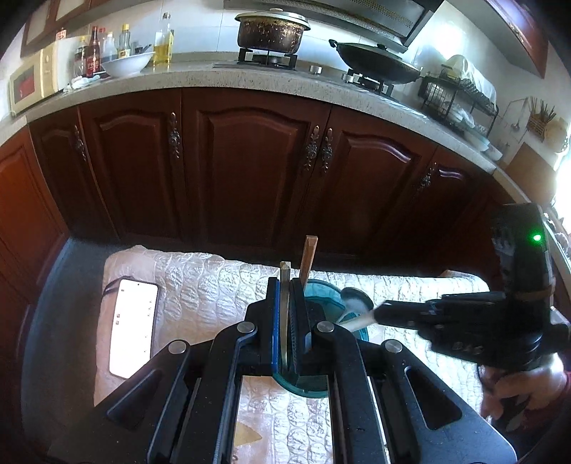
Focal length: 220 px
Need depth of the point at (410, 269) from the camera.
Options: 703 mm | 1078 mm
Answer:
1078 mm
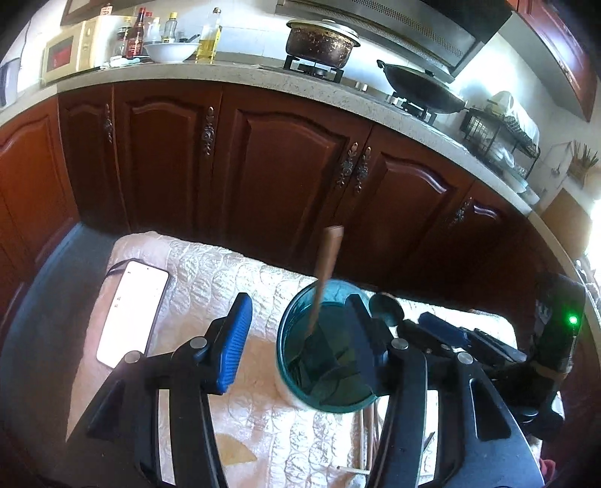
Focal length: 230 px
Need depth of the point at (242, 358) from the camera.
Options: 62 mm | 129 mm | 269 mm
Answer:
269 mm
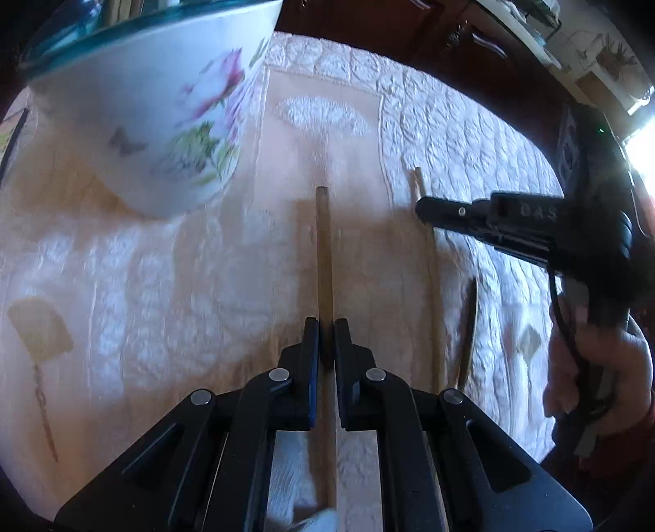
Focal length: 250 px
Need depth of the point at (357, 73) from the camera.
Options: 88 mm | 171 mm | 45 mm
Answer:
171 mm
